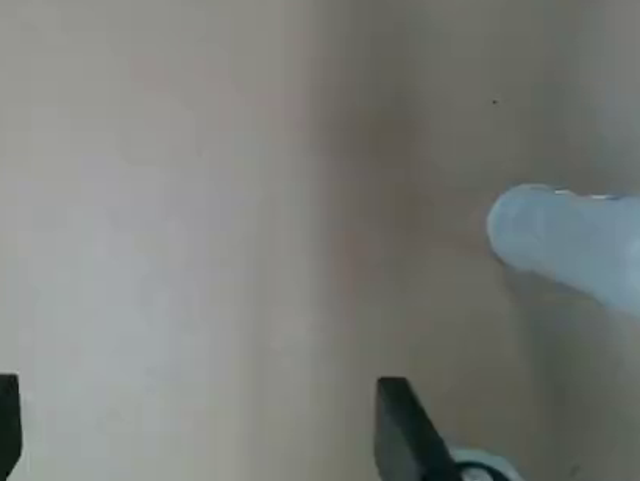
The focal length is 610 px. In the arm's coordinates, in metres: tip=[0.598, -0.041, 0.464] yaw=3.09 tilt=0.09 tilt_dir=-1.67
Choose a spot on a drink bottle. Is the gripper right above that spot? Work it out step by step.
Drink bottle: at (606, 250)
Spot straight below the gripper: (231, 222)
Gap right in the image ≈ 0.271 m
Gap up in the image ≈ -0.004 m
Image right, in the arm's axes = (cos(yaw), sin(yaw)) = (cos(3.09), sin(3.09)) = (-0.999, 0.052)
Image up, in the arm's axes = (-sin(yaw), cos(yaw)) = (-0.052, -0.999)
Move = gap right × image right + gap up × image up = 0.271 × (-0.999, 0.052) + (-0.004) × (-0.052, -0.999) = (-0.271, 0.018) m
New position = tip + move = (0.598, -0.041) + (-0.271, 0.018) = (0.327, -0.023) m
Length of the move = √((-0.271)² + 0.018²) = 0.272 m
Lined up (within 0.02 m)? 0.272 ≥ 0.02, so no
